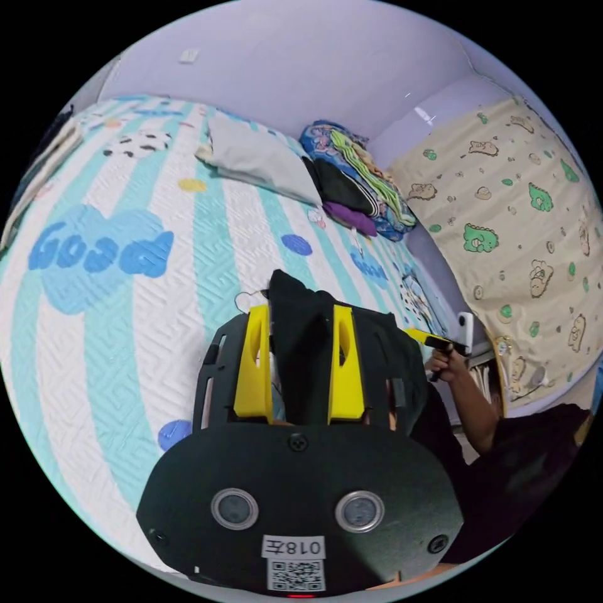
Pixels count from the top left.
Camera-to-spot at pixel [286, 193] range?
46.1 cm
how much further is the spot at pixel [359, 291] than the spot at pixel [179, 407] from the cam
33.4 cm
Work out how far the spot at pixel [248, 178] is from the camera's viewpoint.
37.2 cm
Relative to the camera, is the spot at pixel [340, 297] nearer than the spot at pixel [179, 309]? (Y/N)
N
